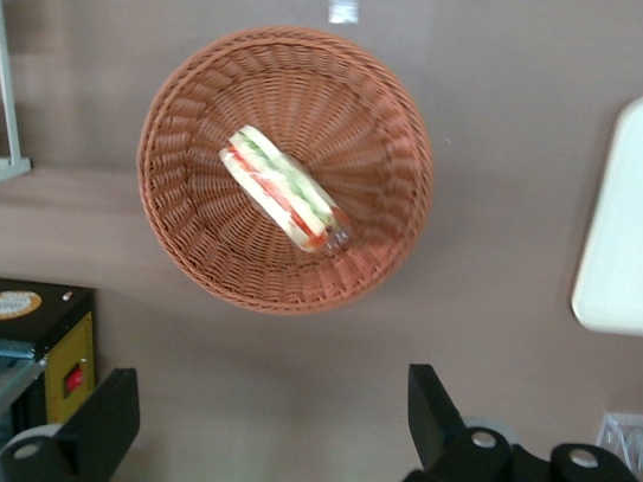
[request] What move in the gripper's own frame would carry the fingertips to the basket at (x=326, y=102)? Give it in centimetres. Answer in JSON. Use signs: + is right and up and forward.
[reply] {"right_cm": 3.7, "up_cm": 10.5, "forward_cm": 33.7}
